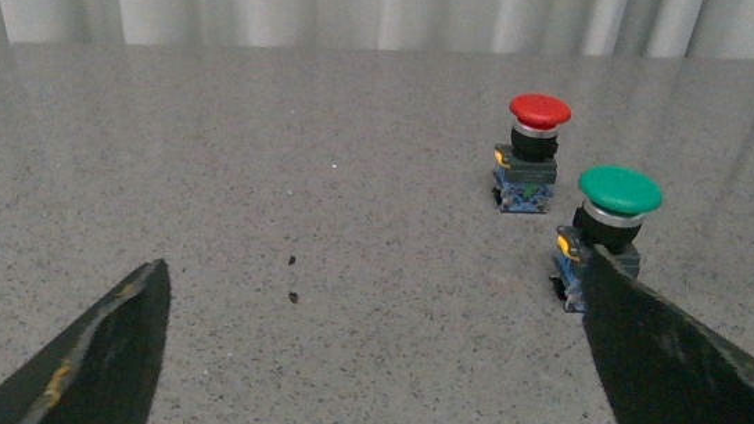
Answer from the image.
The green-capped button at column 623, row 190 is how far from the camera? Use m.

Looking through the camera, the green-capped button at column 623, row 190 is about 0.27 meters away.

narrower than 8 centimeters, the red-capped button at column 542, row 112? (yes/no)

yes

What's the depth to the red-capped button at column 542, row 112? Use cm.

In camera coordinates, the red-capped button at column 542, row 112 has a depth of 35 centimeters.

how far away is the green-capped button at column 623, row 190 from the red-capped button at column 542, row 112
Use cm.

Going straight from the red-capped button at column 542, row 112 to the green-capped button at column 623, row 190 covers 9 centimeters.

